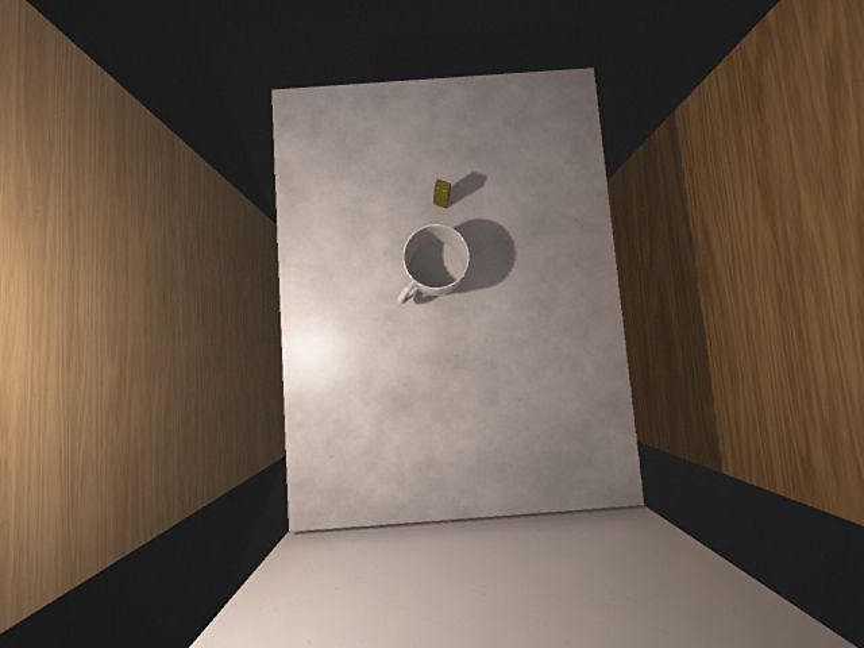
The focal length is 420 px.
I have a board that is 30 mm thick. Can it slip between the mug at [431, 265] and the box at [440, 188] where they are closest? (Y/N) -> Y
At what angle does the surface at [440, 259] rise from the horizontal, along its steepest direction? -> roughly 0 degrees
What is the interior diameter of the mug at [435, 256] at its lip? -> roughly 91 mm
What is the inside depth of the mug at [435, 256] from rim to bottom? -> roughly 72 mm
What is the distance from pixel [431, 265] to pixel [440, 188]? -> roughly 119 mm
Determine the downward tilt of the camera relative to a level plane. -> roughly 85 degrees
